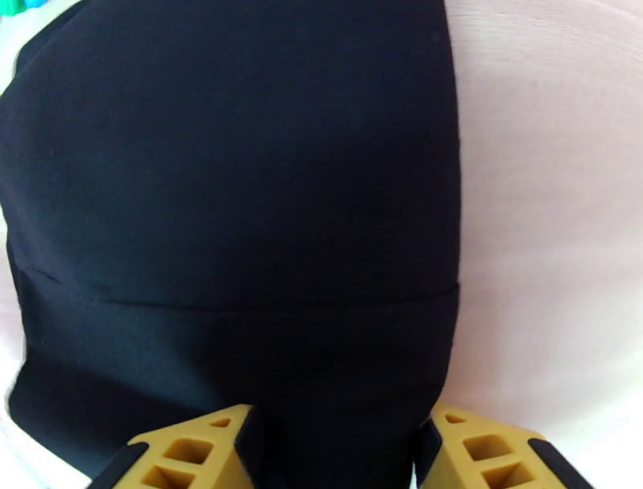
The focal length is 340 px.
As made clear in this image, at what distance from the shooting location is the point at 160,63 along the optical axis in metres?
0.073

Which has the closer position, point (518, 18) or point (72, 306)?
point (518, 18)

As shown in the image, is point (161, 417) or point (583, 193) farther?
point (161, 417)

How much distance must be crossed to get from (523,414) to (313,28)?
0.122 m

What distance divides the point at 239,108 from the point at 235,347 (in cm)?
6.1

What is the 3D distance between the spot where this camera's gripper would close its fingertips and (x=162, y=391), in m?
0.058

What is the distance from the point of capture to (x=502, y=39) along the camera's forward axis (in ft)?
0.219

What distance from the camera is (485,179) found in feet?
0.247

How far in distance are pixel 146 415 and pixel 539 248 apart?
0.136 meters

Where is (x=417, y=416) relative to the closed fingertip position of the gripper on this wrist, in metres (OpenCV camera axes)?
(0.021, -0.005, -0.009)

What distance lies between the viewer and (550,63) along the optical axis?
0.211 ft

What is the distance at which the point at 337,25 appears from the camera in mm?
66

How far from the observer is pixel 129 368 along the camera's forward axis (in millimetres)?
94

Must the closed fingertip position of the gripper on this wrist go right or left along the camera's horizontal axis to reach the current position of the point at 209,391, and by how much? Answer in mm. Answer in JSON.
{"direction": "left", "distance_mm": 39}

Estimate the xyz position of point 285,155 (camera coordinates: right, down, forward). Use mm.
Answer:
(-11, -22, 75)

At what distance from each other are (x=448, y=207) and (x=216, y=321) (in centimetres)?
6.6

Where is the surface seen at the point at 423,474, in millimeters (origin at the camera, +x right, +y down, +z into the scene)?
(26, 61, 76)

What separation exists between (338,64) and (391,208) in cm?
3.6

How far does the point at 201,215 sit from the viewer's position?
8.0 cm

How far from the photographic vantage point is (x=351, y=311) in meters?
0.080

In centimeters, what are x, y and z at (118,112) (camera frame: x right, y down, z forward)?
(-6.3, -4.2, 7.7)

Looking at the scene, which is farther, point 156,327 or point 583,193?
point 156,327

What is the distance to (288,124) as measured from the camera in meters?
0.073

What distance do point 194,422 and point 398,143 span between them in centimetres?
8.5
